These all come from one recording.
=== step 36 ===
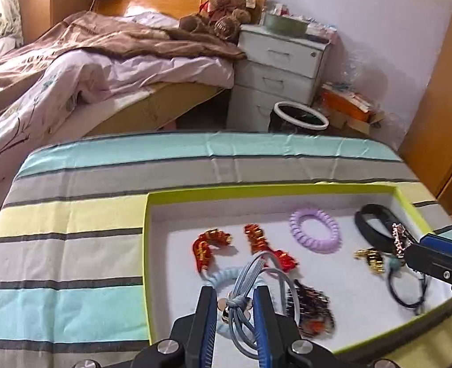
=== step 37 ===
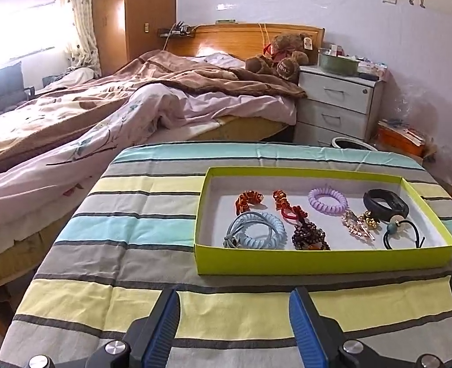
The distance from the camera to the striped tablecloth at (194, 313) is 196 mm.
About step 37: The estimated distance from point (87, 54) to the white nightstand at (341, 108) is 2450 mm.
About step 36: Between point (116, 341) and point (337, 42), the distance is 1675 mm.
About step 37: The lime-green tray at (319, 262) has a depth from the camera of 219 mm.
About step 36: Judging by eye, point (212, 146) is 343 mm from the camera.
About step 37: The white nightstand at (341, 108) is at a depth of 1239 mm.
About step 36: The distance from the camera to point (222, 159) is 326 mm.
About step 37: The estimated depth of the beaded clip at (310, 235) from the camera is 253 mm.
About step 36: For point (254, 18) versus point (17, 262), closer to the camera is point (17, 262).
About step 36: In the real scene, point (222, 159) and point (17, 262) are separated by 248 mm, point to point.
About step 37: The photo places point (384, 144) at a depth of 1345 mm.
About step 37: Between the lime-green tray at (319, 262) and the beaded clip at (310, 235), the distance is 39 mm.
